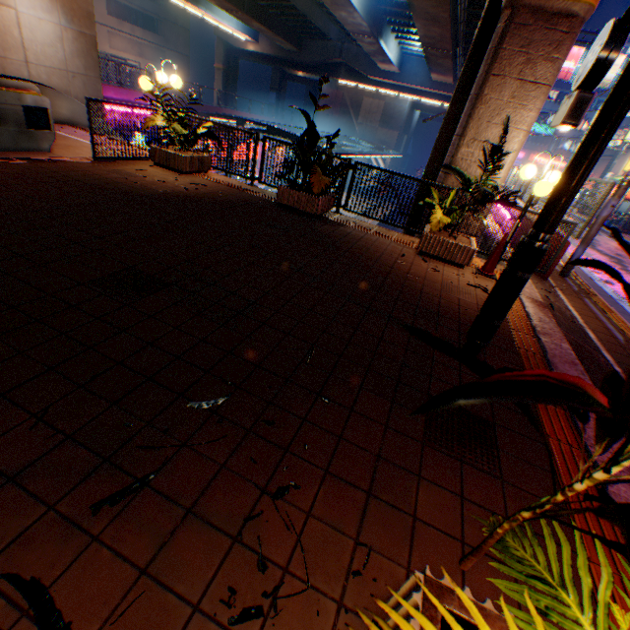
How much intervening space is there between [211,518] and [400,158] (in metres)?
59.9

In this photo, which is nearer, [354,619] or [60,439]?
[354,619]

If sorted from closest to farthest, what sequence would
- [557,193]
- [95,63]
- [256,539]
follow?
[256,539], [557,193], [95,63]

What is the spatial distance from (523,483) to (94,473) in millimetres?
2772

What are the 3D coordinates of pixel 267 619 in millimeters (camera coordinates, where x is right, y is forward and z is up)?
(-208, 1373, -1328)

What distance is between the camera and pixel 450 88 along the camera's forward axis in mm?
31141

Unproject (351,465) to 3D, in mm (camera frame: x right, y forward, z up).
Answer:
(245, 2094, -998)

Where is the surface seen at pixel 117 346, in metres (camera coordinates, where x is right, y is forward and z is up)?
(-1.58, 2.53, -0.26)

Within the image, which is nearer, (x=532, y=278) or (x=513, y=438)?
(x=513, y=438)

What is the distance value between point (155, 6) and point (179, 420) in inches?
2264

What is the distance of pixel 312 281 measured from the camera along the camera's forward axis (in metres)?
4.35

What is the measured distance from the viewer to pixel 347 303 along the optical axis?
13.2 ft

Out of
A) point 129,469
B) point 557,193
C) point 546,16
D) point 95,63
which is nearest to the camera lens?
point 129,469

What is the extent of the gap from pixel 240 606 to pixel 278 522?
15.0 inches

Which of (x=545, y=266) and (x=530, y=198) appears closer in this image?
(x=530, y=198)

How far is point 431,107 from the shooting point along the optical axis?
146 feet

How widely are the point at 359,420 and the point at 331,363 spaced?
65cm

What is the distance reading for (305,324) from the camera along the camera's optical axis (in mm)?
3400

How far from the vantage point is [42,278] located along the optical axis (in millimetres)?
3080

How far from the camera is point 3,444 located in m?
1.74

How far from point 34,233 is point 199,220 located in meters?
2.24

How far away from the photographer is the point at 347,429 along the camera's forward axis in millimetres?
2334

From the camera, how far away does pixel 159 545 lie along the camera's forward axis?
4.95 feet
